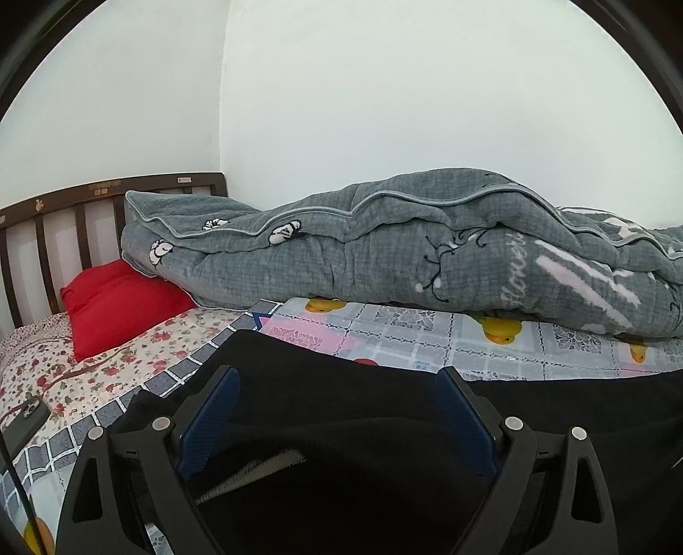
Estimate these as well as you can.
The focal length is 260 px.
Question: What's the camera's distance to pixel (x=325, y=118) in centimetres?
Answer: 63.9 cm

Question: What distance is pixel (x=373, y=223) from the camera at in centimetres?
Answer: 39.8 cm

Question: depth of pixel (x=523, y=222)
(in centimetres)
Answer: 27.6 cm

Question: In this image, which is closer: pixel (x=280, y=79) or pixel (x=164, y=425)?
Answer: Pixel (x=164, y=425)

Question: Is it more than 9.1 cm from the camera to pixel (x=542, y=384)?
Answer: Yes

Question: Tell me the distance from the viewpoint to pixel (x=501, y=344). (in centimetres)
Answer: 26.1 cm

